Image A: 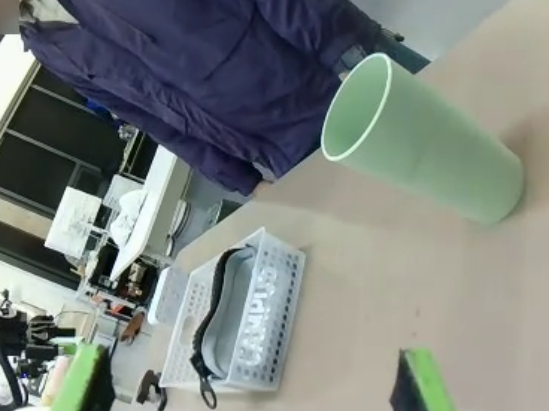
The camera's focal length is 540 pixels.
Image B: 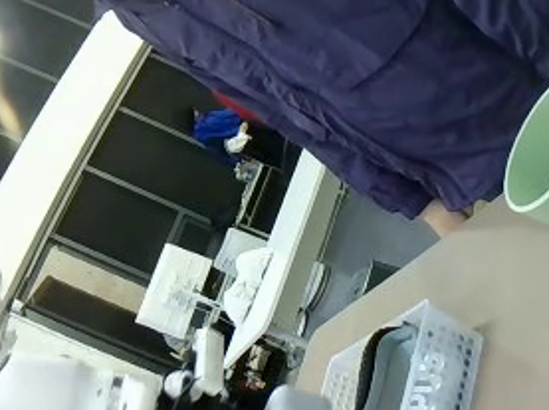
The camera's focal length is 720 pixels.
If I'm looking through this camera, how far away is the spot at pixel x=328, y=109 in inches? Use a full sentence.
The camera is separated from the spot at pixel x=328, y=109 by 34.2 inches.

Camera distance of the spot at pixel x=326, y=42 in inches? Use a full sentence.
The spot at pixel x=326, y=42 is at a depth of 30.3 inches.

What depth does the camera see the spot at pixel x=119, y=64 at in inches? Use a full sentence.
The spot at pixel x=119, y=64 is at a depth of 224.1 inches.

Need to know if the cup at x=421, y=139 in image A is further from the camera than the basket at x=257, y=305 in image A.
No

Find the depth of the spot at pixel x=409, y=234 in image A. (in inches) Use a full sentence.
From the lens, the spot at pixel x=409, y=234 in image A is about 21.5 inches away.

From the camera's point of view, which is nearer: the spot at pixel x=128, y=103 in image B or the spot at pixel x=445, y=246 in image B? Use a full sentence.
Of the spot at pixel x=128, y=103 in image B and the spot at pixel x=445, y=246 in image B, the one in front from the camera's view is the spot at pixel x=445, y=246 in image B.

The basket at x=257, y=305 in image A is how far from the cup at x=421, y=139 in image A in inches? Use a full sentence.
The Euclidean distance from the cup at x=421, y=139 in image A to the basket at x=257, y=305 in image A measures 14.8 inches.

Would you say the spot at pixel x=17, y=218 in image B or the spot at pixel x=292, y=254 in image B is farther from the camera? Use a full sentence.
Between the spot at pixel x=17, y=218 in image B and the spot at pixel x=292, y=254 in image B, the object deeper in the scene is the spot at pixel x=17, y=218 in image B.

